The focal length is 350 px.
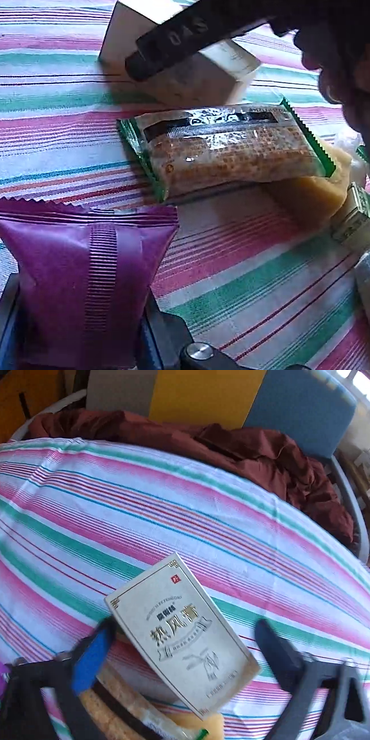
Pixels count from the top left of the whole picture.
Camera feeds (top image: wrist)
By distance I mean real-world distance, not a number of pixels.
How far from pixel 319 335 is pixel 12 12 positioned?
0.31 meters

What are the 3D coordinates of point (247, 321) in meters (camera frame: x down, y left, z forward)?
(0.062, -0.032, 0.152)

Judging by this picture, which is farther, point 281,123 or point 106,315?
point 281,123

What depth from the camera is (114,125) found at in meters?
0.19

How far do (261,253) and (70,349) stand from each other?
0.12 m

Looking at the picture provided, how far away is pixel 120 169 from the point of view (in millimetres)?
173

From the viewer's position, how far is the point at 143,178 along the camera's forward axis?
176mm

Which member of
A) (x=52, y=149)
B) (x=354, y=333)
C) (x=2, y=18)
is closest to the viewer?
(x=52, y=149)

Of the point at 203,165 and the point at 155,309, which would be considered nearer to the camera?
the point at 155,309

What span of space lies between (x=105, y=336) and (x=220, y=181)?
4.00 inches

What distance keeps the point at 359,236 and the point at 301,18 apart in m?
0.15

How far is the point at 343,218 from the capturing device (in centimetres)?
22.0

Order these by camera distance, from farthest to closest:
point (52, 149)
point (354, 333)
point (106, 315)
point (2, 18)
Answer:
point (2, 18) → point (354, 333) → point (52, 149) → point (106, 315)

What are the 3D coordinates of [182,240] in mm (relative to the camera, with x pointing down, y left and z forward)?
(26, 1, 163)

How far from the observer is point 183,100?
22.4cm

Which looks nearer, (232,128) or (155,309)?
(155,309)

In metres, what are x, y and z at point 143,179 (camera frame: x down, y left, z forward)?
(-0.003, 0.021, 0.176)

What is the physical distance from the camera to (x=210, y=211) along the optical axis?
0.602 feet

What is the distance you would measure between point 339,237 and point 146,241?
0.18m

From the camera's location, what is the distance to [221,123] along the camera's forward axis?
18.6 centimetres

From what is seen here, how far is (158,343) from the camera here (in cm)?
8.0

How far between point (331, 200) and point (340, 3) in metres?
0.12

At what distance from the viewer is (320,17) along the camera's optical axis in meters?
0.12
